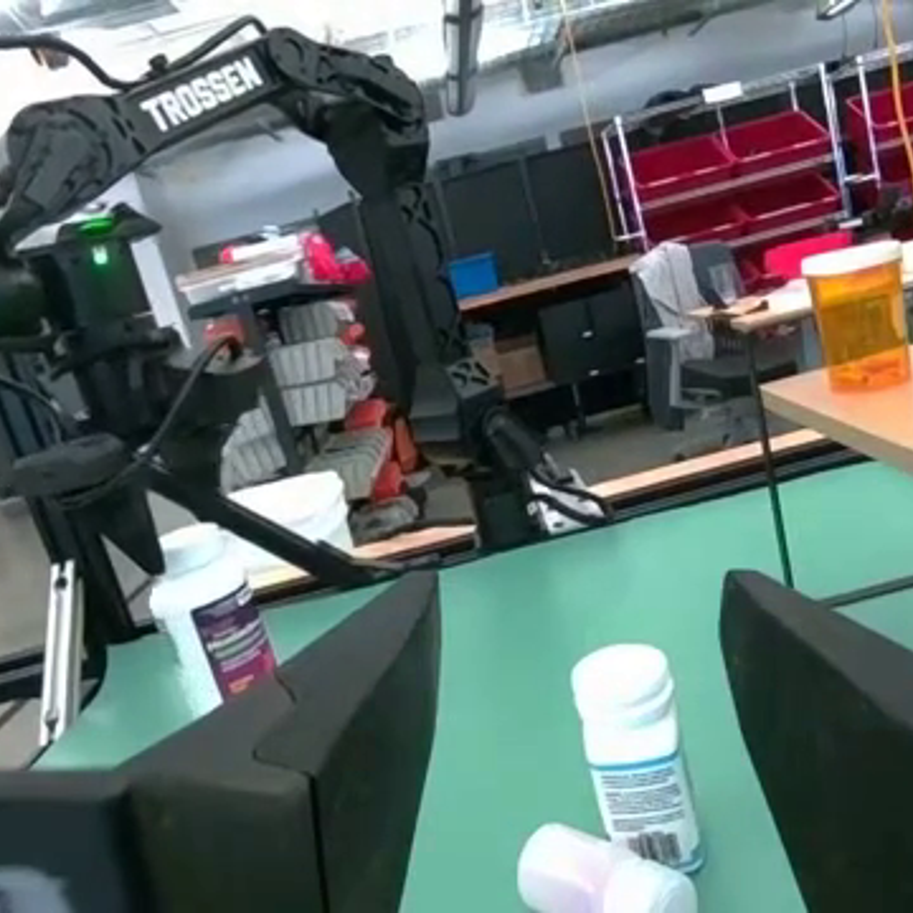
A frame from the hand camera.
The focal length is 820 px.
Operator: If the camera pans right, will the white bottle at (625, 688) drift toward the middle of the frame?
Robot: yes
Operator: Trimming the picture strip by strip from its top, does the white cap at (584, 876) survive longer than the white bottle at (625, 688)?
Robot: yes
